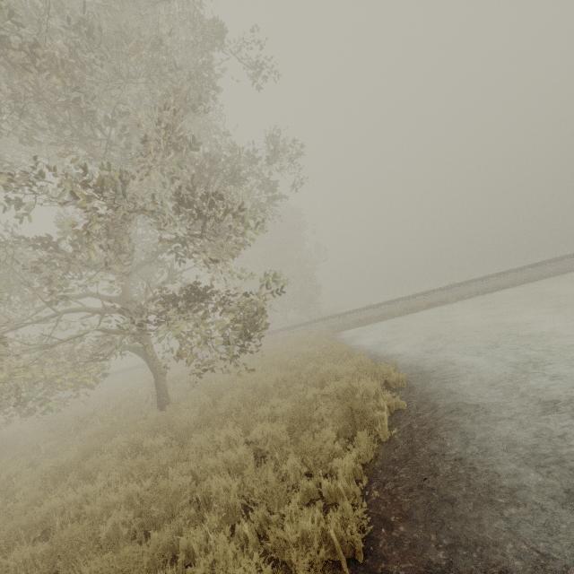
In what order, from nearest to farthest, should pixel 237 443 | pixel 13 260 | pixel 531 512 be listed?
pixel 531 512 → pixel 237 443 → pixel 13 260

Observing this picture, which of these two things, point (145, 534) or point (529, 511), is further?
point (145, 534)

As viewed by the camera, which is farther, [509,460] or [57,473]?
[57,473]

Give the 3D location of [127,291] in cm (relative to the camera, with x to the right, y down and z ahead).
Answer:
(-576, 15, 1038)

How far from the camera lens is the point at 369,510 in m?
3.63

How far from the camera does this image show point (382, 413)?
5652 mm

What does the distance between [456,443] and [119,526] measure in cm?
511

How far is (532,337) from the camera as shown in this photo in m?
9.02

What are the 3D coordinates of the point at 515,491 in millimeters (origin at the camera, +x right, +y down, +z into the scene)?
(2717, 2429, 3416)

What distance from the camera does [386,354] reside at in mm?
10977

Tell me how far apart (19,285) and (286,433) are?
36.6ft

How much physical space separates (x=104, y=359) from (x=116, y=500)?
18.1ft

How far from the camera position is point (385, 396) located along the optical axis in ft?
20.8

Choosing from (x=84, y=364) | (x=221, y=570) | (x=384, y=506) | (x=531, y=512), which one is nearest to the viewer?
(x=221, y=570)

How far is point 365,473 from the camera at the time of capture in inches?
172

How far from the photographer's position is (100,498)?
14.4 ft

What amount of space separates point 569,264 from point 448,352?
19.2 m

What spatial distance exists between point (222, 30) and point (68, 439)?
43.1 feet

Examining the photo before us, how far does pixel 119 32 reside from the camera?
6.89m

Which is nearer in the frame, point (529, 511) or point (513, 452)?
point (529, 511)

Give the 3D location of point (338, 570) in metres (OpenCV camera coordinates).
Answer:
(0.53, 2.91, 2.95)

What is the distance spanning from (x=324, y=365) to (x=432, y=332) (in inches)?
252

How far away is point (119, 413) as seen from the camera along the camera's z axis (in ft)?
31.6
